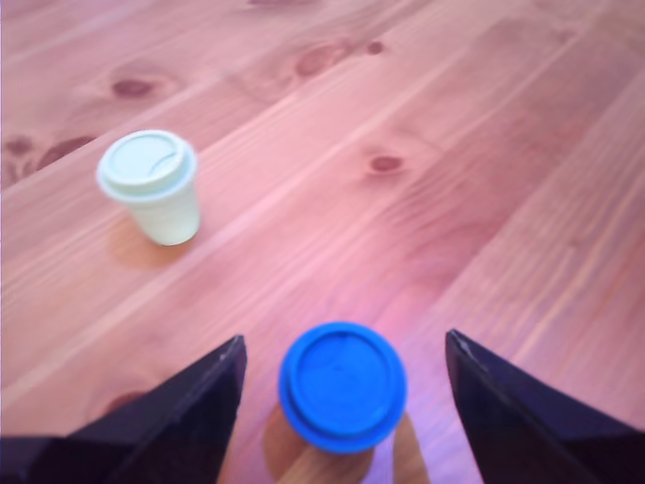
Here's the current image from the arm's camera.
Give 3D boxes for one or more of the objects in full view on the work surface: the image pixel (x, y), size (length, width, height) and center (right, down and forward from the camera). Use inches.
1. light green toy cup: [152, 173]; [1.3, 1.3, 1.7]; [-2.7, -0.7, 7.4] in

